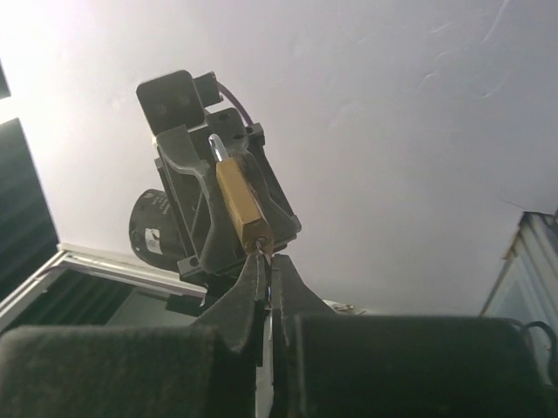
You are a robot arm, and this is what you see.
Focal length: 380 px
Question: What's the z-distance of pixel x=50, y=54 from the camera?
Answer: Around 66.0 centimeters.

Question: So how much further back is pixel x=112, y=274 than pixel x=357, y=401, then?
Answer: Around 81.5 centimeters.

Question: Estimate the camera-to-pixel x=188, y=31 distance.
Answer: Around 57.4 centimeters.

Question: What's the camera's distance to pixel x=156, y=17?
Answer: Around 57.6 centimeters.

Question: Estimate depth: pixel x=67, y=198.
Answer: Around 84.1 centimeters.

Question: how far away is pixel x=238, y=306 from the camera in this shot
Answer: Around 9.0 centimeters.

